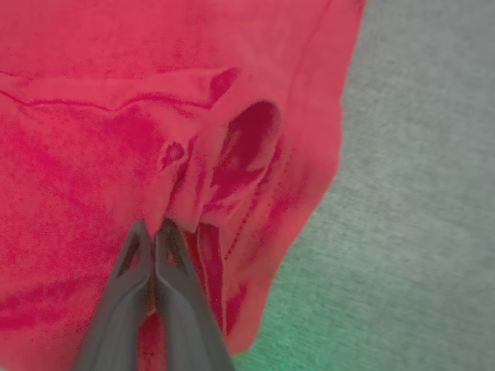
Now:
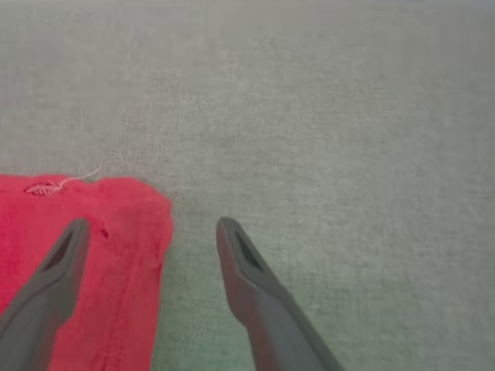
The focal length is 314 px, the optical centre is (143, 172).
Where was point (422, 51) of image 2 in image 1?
out of view
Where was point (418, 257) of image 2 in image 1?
out of view
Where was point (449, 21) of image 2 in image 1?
out of view
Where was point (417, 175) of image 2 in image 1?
out of view
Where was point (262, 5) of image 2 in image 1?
out of view
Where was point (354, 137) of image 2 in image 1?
out of view
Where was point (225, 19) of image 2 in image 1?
out of view
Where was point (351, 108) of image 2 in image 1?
out of view
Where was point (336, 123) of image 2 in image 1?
out of view
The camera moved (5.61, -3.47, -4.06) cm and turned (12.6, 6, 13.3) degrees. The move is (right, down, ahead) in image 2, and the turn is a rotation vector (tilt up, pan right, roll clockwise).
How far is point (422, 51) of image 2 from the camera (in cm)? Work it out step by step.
In image 1: out of view, so can't triangulate
Estimated depth ≈ 21.2 cm
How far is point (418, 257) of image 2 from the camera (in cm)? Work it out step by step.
In image 1: out of view, so can't triangulate
Estimated depth ≈ 14.9 cm
